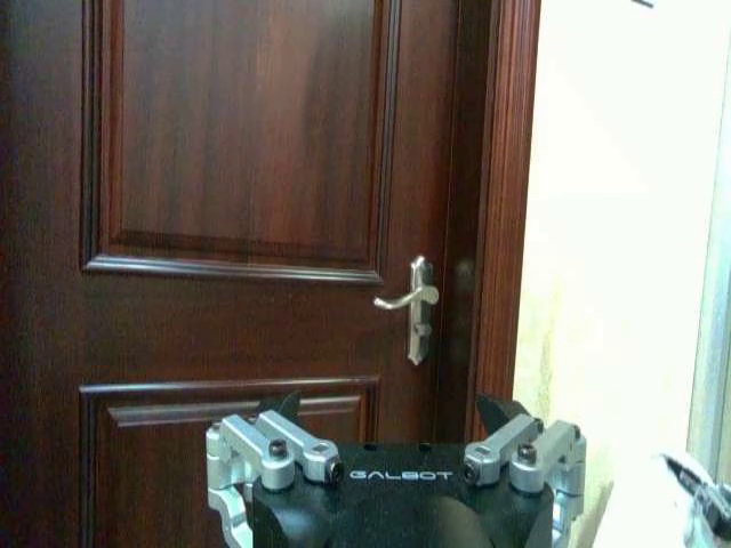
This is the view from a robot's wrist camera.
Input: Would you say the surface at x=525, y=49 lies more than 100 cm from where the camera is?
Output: no
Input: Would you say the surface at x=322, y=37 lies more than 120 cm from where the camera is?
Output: no
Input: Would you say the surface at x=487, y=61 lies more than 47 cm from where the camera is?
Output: yes
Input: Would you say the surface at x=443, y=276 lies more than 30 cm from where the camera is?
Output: yes
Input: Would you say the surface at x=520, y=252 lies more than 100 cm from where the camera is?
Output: no
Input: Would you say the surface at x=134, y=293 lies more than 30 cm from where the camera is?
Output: yes
